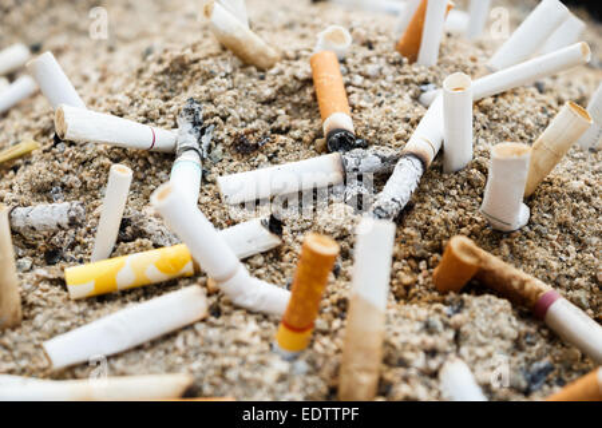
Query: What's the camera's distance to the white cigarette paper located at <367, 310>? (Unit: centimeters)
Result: 17.6 centimeters
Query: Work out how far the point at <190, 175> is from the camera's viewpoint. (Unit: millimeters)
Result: 222 millimeters
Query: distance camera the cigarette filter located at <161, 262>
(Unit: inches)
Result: 8.0 inches
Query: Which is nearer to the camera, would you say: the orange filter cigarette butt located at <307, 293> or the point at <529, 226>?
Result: The orange filter cigarette butt located at <307, 293>
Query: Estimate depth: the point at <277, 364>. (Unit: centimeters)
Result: 18.5 centimeters
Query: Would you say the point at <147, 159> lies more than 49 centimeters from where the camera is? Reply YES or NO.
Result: NO
